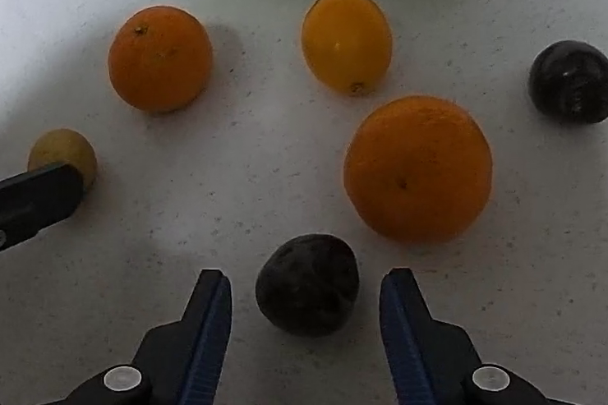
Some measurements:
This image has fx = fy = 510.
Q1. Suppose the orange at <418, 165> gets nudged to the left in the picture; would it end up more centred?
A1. yes

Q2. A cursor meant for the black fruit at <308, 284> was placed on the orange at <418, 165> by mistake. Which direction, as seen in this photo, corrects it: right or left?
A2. left

